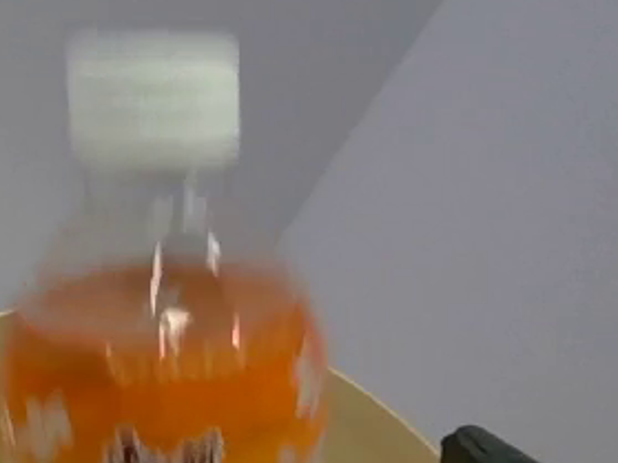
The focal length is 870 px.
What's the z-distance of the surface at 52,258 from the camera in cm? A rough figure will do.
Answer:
Roughly 57 centimetres.
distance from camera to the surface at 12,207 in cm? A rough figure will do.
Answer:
Roughly 52 centimetres.
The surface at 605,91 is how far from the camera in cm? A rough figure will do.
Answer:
Roughly 48 centimetres.
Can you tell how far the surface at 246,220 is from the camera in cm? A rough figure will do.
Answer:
Roughly 63 centimetres.
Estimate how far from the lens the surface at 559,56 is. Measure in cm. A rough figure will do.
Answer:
Roughly 50 centimetres.
